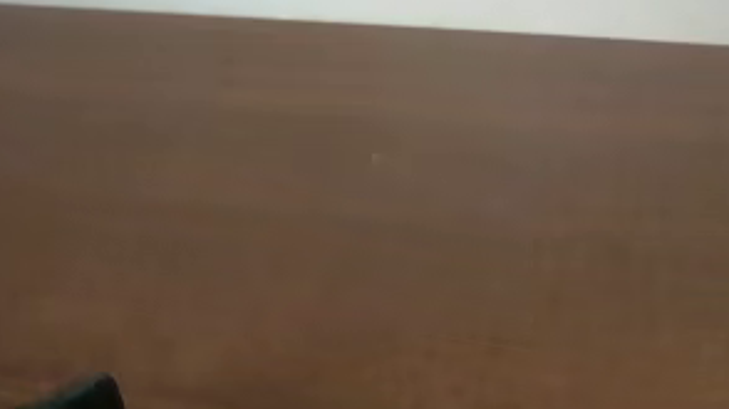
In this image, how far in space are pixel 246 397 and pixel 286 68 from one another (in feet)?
1.00

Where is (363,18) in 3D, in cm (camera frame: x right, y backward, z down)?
(0.0, -64.3, -14.8)

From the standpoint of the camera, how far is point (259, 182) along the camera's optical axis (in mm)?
468

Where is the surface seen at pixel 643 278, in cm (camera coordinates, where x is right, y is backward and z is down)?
(13.0, -36.5, 3.5)

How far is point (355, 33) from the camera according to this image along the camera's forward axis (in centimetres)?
63.0

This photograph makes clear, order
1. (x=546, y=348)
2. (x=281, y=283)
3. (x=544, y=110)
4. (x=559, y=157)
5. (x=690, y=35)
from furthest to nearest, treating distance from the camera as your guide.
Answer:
(x=690, y=35) > (x=544, y=110) > (x=559, y=157) > (x=281, y=283) > (x=546, y=348)

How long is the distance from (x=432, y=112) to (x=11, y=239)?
241mm

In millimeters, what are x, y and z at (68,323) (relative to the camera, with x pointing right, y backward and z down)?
(-125, -385, 50)

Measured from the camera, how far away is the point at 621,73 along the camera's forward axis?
54.4 cm

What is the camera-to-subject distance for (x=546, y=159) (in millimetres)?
460

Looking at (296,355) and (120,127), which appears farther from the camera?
(120,127)

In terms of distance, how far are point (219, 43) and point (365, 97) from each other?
0.15 meters

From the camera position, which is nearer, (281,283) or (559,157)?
(281,283)

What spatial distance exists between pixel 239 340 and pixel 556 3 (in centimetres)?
36.4

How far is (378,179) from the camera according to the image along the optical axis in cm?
45.9

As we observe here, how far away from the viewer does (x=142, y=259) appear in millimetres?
419

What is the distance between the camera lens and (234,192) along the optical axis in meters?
0.46

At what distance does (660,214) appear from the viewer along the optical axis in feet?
1.33

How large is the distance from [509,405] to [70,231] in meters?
0.25

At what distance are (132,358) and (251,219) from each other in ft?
0.33

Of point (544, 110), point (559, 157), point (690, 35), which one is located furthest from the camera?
point (690, 35)

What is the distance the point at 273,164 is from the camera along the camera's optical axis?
1.582ft
